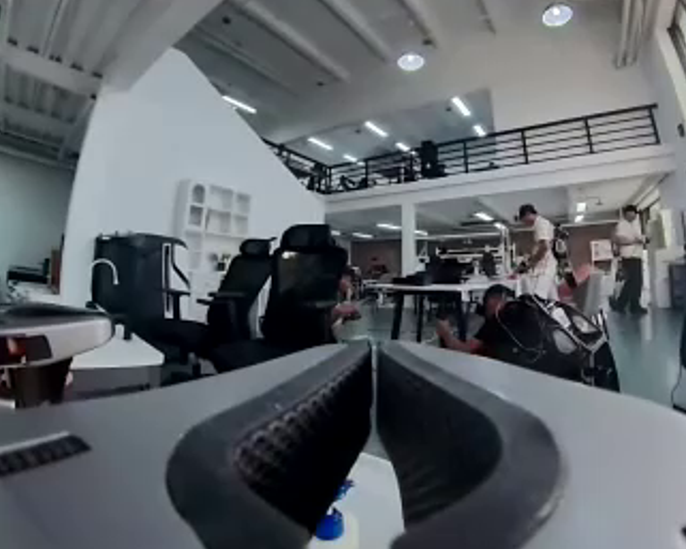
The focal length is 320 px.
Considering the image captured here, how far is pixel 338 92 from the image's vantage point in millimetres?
7488

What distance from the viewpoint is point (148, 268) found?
2438mm

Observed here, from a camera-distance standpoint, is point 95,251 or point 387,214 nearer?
point 95,251

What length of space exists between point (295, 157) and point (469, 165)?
430.3cm

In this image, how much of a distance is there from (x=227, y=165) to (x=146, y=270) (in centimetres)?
242.6

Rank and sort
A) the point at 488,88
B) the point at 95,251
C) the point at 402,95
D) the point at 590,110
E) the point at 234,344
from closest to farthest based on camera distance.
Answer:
the point at 234,344
the point at 95,251
the point at 590,110
the point at 488,88
the point at 402,95

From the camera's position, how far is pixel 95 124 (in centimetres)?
232.6

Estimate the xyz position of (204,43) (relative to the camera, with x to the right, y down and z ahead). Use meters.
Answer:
(-3.369, -5.022, 5.824)

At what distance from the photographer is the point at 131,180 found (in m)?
3.15

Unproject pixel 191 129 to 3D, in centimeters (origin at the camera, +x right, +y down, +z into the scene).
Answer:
(-206.8, -181.2, 378.2)

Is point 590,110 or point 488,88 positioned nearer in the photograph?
point 590,110

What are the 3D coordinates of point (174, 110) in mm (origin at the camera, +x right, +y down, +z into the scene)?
(-2225, -1964, 3517)

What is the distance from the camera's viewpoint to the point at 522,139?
17.001 feet

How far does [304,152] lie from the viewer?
8732 mm

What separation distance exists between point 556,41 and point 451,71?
2365 mm

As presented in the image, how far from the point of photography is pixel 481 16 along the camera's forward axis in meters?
4.78

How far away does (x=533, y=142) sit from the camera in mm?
5125

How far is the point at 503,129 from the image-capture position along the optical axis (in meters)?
5.47

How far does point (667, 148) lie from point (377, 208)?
233.09 inches

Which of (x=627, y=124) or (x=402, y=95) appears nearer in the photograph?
(x=627, y=124)

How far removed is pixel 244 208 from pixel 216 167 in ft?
2.32

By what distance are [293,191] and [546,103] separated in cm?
516.0

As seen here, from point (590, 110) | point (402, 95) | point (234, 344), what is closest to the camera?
point (234, 344)
